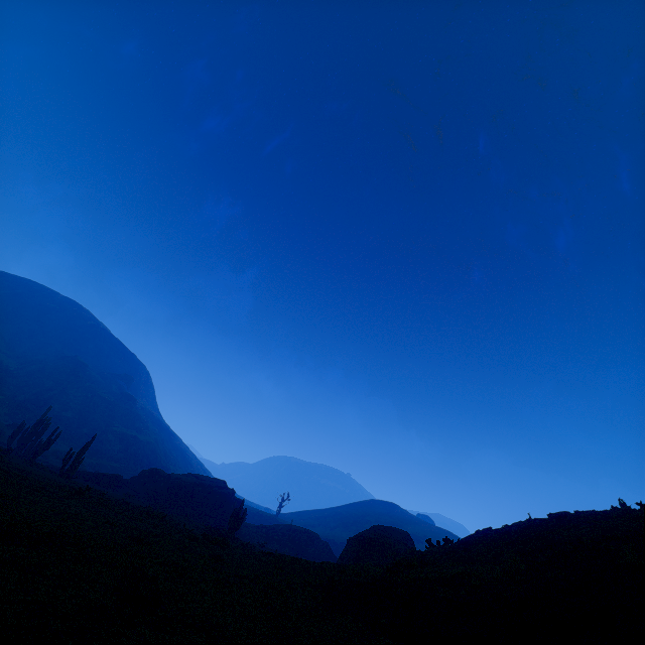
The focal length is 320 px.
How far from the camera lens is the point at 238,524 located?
26344 mm

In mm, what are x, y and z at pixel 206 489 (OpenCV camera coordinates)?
(-13941, 19976, 38625)

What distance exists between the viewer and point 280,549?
40.7m

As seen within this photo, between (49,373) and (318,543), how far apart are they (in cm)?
6945

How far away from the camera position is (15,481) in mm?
13000

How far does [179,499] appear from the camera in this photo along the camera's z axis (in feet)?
118

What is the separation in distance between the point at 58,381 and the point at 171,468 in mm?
31369

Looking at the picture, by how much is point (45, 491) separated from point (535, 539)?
61.5 feet

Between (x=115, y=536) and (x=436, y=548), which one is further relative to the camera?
(x=436, y=548)

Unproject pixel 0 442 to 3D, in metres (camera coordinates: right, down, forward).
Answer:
(-41.65, 15.58, 41.72)

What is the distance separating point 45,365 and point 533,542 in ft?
316

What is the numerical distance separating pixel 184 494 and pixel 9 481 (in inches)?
1078

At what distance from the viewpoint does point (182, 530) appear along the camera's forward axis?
58.8ft

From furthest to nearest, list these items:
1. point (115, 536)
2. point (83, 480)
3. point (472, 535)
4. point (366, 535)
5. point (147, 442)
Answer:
point (147, 442) > point (83, 480) > point (366, 535) > point (472, 535) > point (115, 536)

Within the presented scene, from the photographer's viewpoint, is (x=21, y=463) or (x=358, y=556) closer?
(x=358, y=556)

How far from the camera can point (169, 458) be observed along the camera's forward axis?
260 ft

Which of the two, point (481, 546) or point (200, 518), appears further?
point (200, 518)

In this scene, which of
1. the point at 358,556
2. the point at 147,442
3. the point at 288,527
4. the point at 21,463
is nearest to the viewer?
the point at 358,556

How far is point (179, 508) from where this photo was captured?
35.2 meters

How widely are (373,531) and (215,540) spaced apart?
1616 cm

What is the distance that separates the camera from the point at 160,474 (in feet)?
134

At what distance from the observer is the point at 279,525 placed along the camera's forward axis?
4750 centimetres

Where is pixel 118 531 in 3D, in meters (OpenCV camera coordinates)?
(-6.25, 6.41, 9.88)
